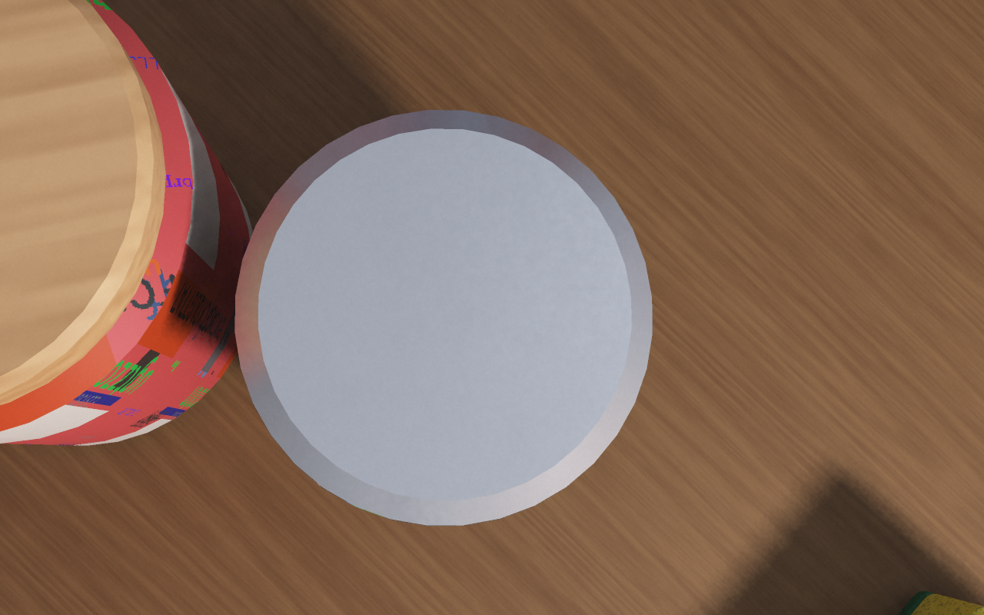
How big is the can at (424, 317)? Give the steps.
Actual size ≈ 6.5 cm
Edge pixels: (235, 317), (651, 317)
Size in pixels = 651 - 235 = 416 px
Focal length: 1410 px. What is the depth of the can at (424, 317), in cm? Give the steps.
Distance from the camera = focal length * actual size / size in pixels = 1410 * 6.5 / 416 = 22.0 cm
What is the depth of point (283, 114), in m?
0.34
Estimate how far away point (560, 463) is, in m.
0.22
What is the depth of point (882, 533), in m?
0.34
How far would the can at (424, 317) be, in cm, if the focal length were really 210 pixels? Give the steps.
Distance from the camera = focal length * actual size / size in pixels = 210 * 6.5 / 416 = 3.3 cm
